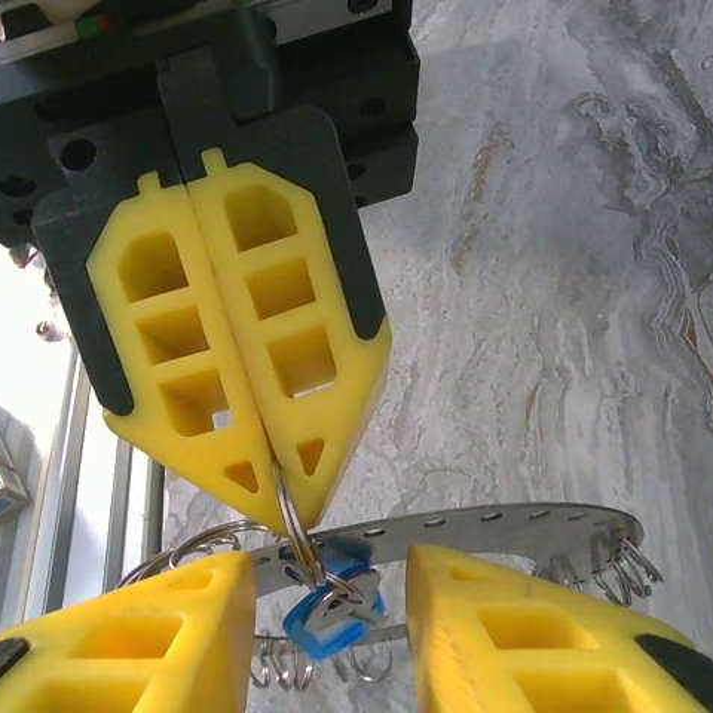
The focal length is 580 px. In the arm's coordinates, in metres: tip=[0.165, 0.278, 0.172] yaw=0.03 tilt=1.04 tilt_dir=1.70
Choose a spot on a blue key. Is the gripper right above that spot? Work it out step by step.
Blue key: pixel (337, 621)
Going straight down, the gripper lands at: (351, 603)
Gap right in the image ~ -0.004 m
Gap up in the image ~ -0.002 m
Image right, in the arm's axes = (cos(yaw), sin(yaw)) = (cos(0.03), sin(0.03)) = (1.000, 0.030)
Image up, in the arm's axes = (-sin(yaw), cos(yaw)) = (-0.030, 1.000)
Move = gap right * image right + gap up * image up = -0.004 * (1.000, 0.030) + (-0.002) * (-0.030, 1.000) = (-0.004, -0.002) m
Goal = tip + move = (0.165, 0.278) + (-0.004, -0.002) = (0.161, 0.276) m
Length of the move = sqrt((-0.004)**2 + (-0.002)**2) = 0.004 m
Lined up (within 0.02 m)? 0.004 < 0.02, so yes
